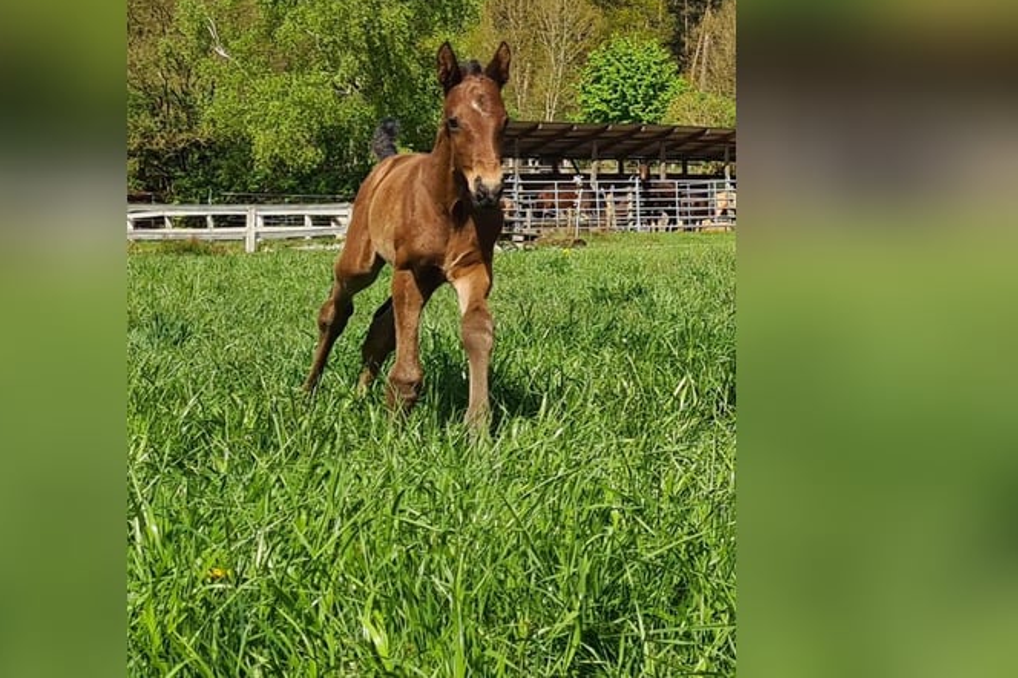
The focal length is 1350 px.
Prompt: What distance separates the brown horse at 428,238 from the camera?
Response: about 410.6cm

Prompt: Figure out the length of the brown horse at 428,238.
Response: about 115.0cm

